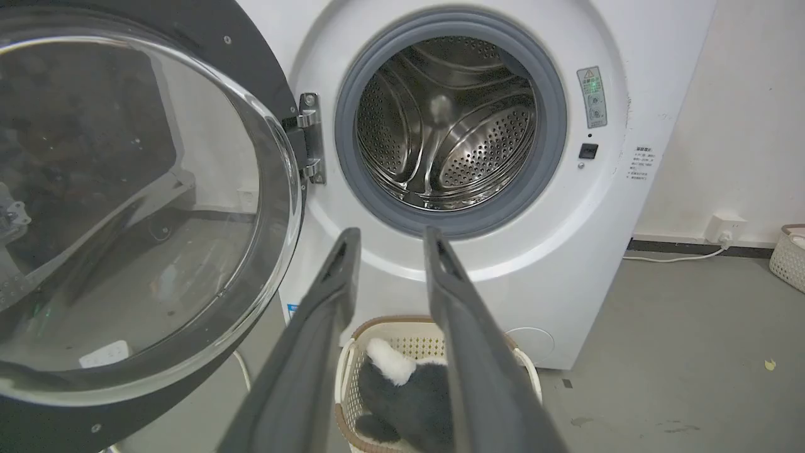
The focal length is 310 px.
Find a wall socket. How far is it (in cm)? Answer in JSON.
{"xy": [725, 222], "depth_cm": 94.2}
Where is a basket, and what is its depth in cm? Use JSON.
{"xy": [412, 334], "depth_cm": 58.9}
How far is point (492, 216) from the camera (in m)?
0.50
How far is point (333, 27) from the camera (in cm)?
40.4
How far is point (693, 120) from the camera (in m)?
0.85
